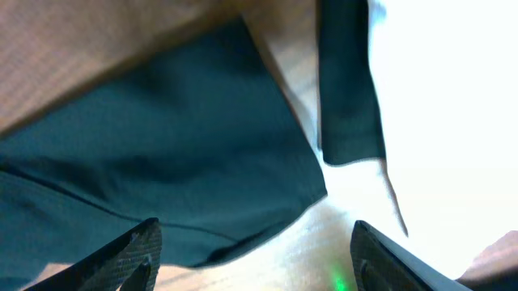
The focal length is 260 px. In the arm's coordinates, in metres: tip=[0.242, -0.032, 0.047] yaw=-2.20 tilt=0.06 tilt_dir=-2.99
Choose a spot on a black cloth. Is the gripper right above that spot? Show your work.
Black cloth: pixel (176, 146)
Where the gripper would land: (252, 159)
Gap right in the image ≈ -0.042 m
Gap up in the image ≈ 0.007 m
Image right, in the arm's axes = (cos(yaw), sin(yaw)) = (cos(-2.20), sin(-2.20)) = (-0.589, -0.808)
Image up, in the arm's axes = (-sin(yaw), cos(yaw)) = (0.808, -0.589)
Move = gap right · image right + gap up · image up = -0.042 · (-0.589, -0.808) + 0.007 · (0.808, -0.589) = (0.030, 0.030) m
Goal = tip + move = (0.242, -0.032) + (0.030, 0.030) = (0.272, -0.002) m
Distance to move = √(0.030² + 0.030²) = 0.042 m
Lined up (within 0.02 m)? 0.042 ≥ 0.02, so no
